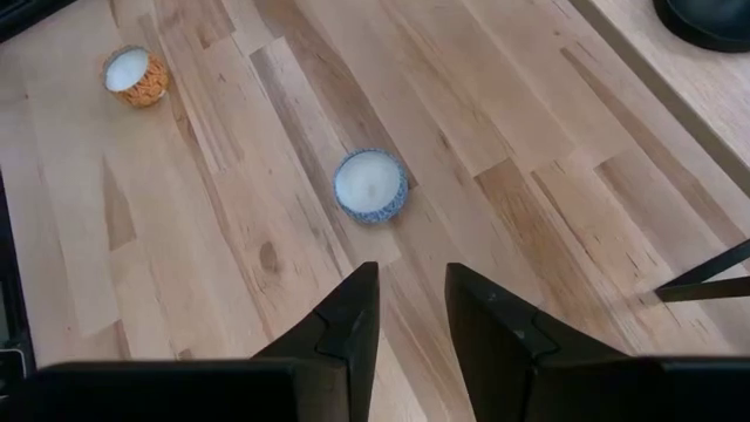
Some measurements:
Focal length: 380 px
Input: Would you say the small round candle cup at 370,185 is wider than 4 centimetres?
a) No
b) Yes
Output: b
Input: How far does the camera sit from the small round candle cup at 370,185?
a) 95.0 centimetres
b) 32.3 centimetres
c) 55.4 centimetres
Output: b
